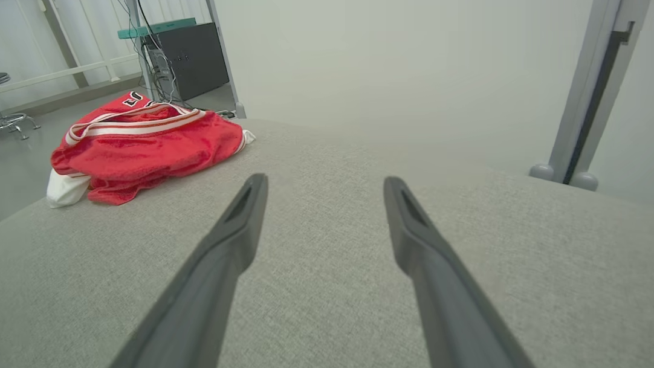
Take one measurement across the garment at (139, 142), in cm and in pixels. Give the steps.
Real span ≈ 22.2 cm
Edges: (48, 181), (213, 111)
Apparent span = √((213 - 48)² + (181 - 111)²) = 179 px
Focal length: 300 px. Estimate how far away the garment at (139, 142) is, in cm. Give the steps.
Distance from the camera = focal length × real span / apparent span = 300 × 22.2 / 179 = 37.2 cm
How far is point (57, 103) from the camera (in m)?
2.06
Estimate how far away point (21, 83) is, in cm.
188.1
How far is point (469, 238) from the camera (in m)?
0.25
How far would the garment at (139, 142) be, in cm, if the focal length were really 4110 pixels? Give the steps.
Distance from the camera = focal length × real span / apparent span = 4110 × 22.2 / 179 = 509.7 cm
